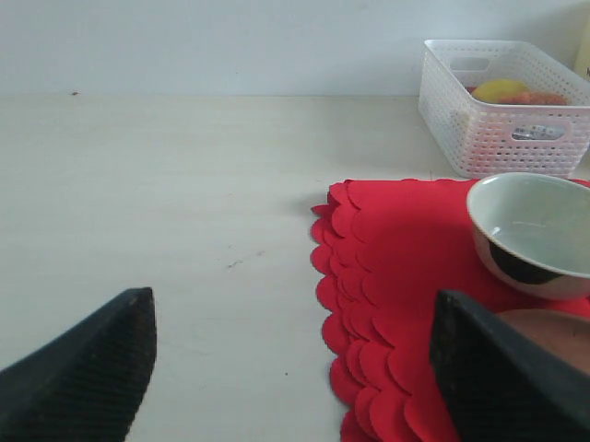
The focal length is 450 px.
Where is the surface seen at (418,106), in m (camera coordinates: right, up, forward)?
(0.170, 0.128, 0.619)

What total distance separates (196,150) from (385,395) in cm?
33.6

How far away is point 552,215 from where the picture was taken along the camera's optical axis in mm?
361

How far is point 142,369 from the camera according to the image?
0.363 feet

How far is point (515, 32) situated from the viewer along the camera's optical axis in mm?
606

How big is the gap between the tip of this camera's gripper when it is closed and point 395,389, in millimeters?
172

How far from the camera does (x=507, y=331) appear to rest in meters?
0.094

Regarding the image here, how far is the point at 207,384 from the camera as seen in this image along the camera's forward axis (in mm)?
274

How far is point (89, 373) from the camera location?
8.5 cm

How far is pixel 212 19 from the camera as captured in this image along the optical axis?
1.879 feet

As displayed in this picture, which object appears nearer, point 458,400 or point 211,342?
point 458,400

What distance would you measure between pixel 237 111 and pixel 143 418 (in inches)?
16.11

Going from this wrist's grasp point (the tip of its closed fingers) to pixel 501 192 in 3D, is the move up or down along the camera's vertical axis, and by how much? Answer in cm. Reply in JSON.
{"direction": "up", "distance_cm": 3.8}

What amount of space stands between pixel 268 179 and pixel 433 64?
245 millimetres

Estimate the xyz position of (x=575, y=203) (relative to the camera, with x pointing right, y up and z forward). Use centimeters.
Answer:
(21.5, -0.2, 34.8)

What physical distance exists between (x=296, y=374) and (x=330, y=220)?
0.150 meters

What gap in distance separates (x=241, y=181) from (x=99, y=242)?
0.144 m

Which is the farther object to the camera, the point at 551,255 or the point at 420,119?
the point at 420,119

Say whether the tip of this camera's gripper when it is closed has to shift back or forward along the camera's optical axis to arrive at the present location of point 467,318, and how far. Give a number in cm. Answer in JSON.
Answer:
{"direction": "back", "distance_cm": 2.0}

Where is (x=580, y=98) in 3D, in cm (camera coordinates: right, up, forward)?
(28.7, 10.2, 45.9)

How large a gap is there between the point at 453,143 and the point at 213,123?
281 mm

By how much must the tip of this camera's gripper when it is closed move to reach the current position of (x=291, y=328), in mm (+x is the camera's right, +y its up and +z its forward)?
(-3, -55, 189)

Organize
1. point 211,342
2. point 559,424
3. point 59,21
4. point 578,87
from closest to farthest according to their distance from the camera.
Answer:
point 559,424 → point 211,342 → point 578,87 → point 59,21

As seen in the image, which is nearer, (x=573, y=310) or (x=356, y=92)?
(x=573, y=310)

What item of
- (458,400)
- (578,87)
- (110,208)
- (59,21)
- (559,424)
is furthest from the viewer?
(59,21)

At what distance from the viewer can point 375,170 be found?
1.572ft

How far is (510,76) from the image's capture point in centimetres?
60.1
